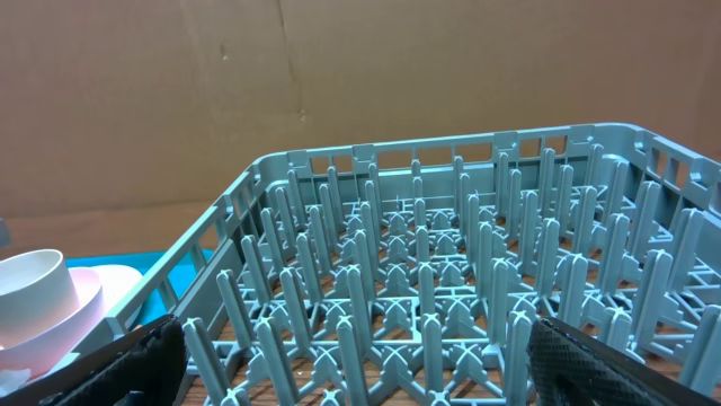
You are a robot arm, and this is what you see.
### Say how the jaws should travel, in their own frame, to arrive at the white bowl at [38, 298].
Left 27.6cm, down 13.4cm and forward 17.5cm.

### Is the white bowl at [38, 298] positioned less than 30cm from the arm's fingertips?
No.

